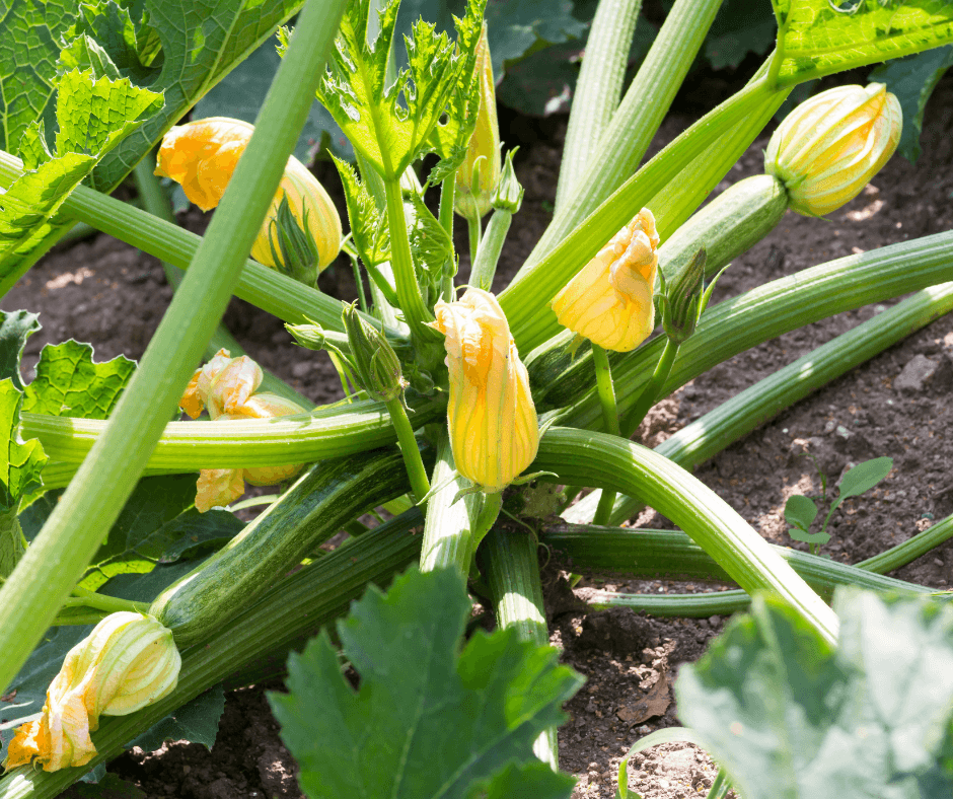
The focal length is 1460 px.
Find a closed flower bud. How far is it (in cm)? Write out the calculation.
Pixel: (487, 391)
Edges: (468, 290), (501, 489)
Size in pixels = √((501 − 468)² + (489 − 290)²) = 202 px
True size ≈ 9.5 cm
Depth = focal length × true size ÷ size in pixels = 1460 × 9.5 ÷ 202 = 68.7 cm
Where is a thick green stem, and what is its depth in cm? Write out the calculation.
Pixel: (682, 510)
Edges: (552, 428), (834, 616)
Size in pixels = √((834 − 552)² + (616 − 428)²) = 339 px
True size ≈ 16.6 cm
Depth = focal length × true size ÷ size in pixels = 1460 × 16.6 ÷ 339 = 71.5 cm
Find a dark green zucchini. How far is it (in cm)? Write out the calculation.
Pixel: (279, 540)
Edges: (167, 626), (396, 451)
Size in pixels = √((396 − 167)² + (626 − 451)²) = 288 px
True size ≈ 15.6 cm
Depth = focal length × true size ÷ size in pixels = 1460 × 15.6 ÷ 288 = 79.1 cm
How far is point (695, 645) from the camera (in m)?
0.842
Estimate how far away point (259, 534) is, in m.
0.791
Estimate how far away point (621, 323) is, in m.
0.737
